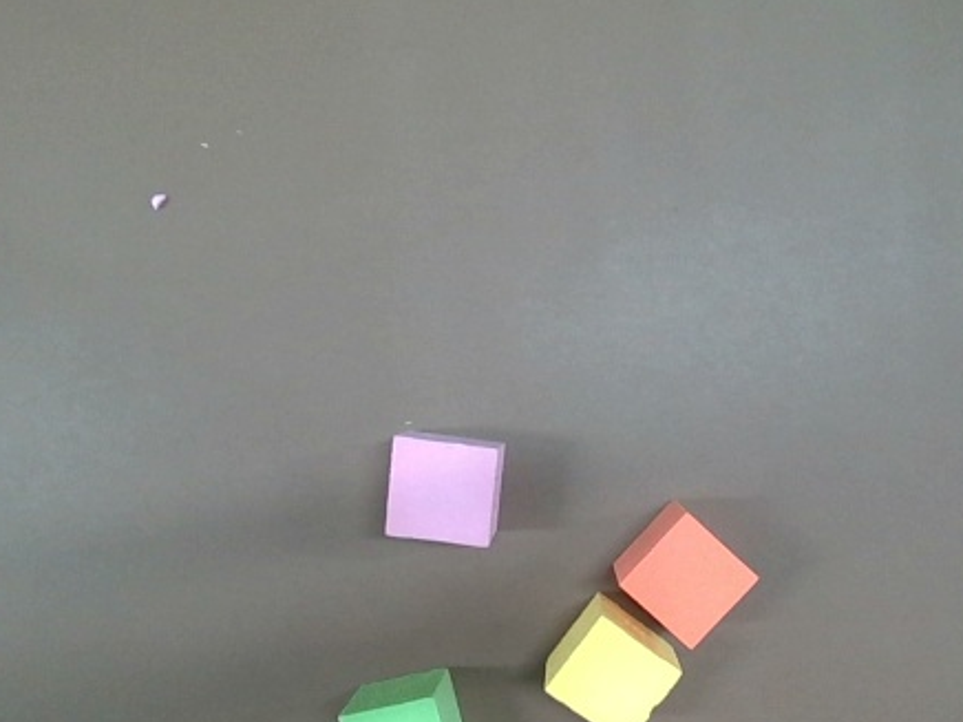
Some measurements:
Could you tell me the width of the pale pink block near (447, 480) in mm?
Answer: ~64 millimeters.
How far back from the lens is the orange block near (676, 568) in mm?
Answer: ~505 millimeters.
